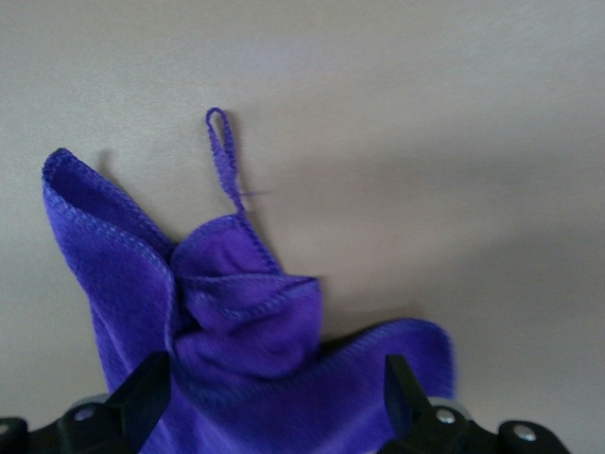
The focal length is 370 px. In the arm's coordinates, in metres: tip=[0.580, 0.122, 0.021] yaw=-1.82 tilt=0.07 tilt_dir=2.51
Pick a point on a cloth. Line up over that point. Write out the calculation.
Cloth: at (259, 388)
Going straight down, the gripper lands at: (281, 357)
Offset right in the picture ≈ -0.009 m
Offset up in the picture ≈ -0.009 m
Picture right, in the arm's axes = (cos(yaw), sin(yaw)) = (cos(-1.82), sin(-1.82)) = (-0.247, -0.969)
Picture up, in the arm's axes = (-sin(yaw), cos(yaw)) = (0.969, -0.247)
Move = offset right × picture right + offset up × picture up = -0.009 × (-0.247, -0.969) + (-0.009) × (0.969, -0.247) = (-0.006, 0.011) m
New position = tip + move = (0.580, 0.122) + (-0.006, 0.011) = (0.574, 0.133) m
Distance to move = √((-0.006)² + 0.011²) = 0.013 m
Lined up already (within 0.02 m)? 0.013 < 0.02, so yes
